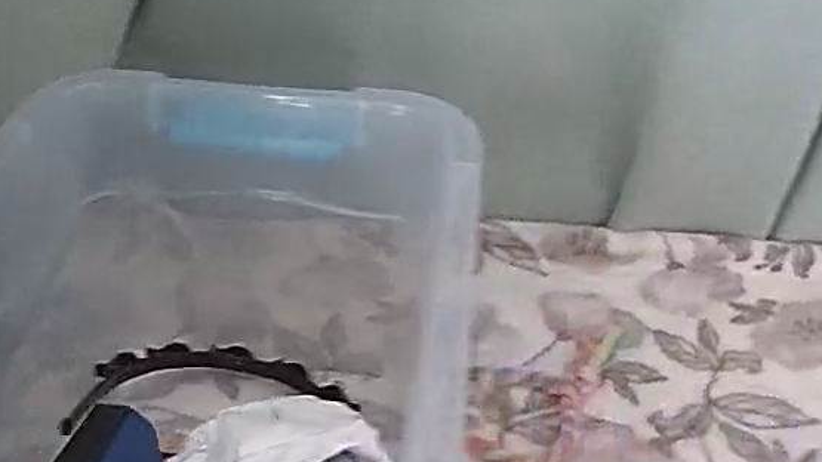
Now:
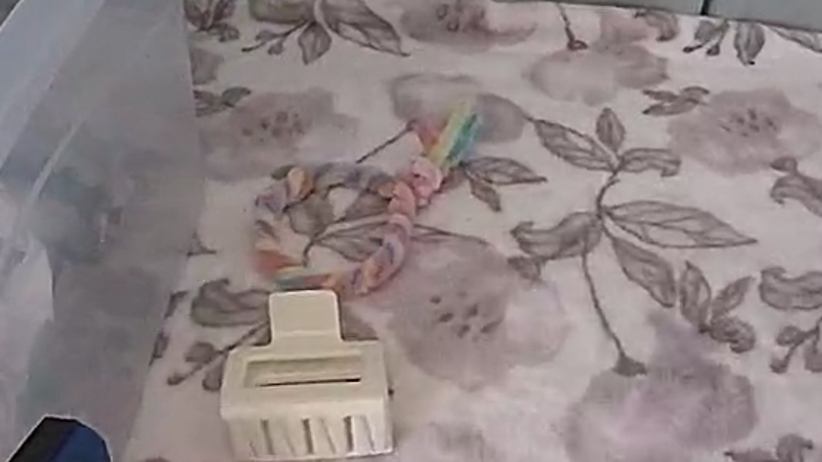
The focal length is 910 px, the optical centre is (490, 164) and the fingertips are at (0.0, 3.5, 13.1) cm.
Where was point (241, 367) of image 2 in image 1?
out of view
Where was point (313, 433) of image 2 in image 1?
out of view
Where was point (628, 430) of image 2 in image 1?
out of view
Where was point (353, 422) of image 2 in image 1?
out of view
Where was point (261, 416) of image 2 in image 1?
out of view
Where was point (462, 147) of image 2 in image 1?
[611, 356]
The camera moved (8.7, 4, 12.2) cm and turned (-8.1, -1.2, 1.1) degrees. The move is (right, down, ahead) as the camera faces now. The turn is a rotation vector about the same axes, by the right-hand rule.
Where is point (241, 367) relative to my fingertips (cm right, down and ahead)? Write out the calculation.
Match in image 1: out of view, so can't triangulate
Depth ≈ 27.4 cm
Right of the camera ≈ -7.8 cm
Down from the camera ≈ 6.4 cm
From the fingertips = (right, down, depth) - fingertips = (-7.8, 6.4, 27.4) - (0.0, 3.5, 13.1) = (-7.8, 2.9, 14.3) cm
If I closed now, would that point be between the fingertips? no
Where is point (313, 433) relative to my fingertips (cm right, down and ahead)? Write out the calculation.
Match in image 1: out of view, so can't triangulate
Depth ≈ 26.4 cm
Right of the camera ≈ -5.4 cm
Down from the camera ≈ 8.1 cm
From the fingertips = (right, down, depth) - fingertips = (-5.4, 8.1, 26.4) - (0.0, 3.5, 13.1) = (-5.4, 4.6, 13.3) cm
If I closed now, would that point be between the fingertips? no
